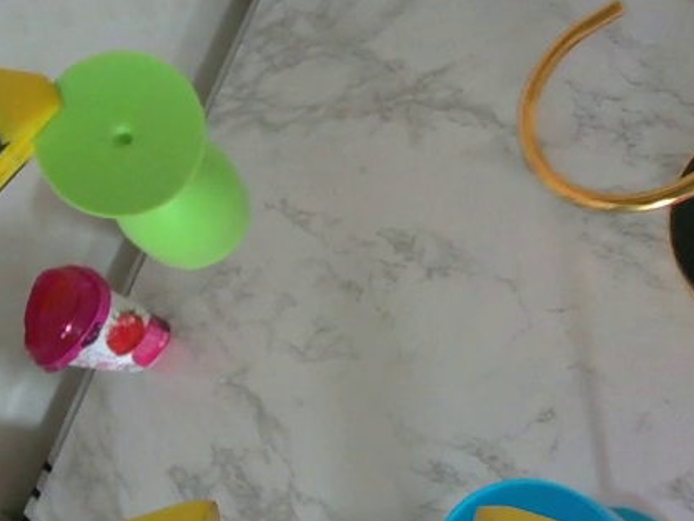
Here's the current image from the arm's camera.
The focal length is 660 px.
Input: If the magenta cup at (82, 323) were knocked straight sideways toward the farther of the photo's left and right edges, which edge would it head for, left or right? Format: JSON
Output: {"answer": "right"}
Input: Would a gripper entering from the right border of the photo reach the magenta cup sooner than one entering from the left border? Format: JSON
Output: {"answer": "no"}
